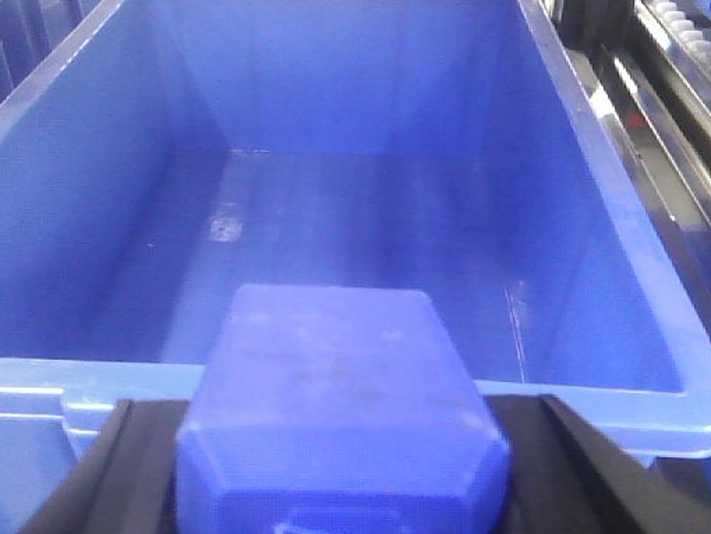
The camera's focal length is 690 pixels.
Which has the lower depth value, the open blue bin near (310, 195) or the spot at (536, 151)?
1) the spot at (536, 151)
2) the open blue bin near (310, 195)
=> 1)
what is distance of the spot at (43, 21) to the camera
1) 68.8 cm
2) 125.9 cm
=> 1)
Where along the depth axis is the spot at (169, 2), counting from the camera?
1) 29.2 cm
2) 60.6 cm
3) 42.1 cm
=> 2)
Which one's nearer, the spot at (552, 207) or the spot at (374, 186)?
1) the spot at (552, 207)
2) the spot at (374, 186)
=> 1)
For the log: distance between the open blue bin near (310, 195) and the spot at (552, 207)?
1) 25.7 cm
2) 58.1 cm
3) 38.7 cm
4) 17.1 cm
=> 1)
